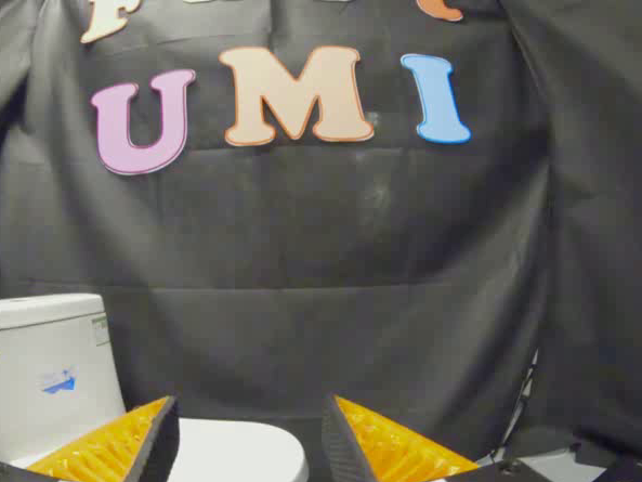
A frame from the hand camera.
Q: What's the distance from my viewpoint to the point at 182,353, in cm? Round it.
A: 76 cm
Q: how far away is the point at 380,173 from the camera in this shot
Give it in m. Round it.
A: 0.79 m
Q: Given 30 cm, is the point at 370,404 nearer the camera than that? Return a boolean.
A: false
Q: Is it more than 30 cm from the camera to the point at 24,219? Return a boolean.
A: true
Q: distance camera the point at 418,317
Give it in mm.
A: 800 mm
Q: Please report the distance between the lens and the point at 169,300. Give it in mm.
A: 755 mm
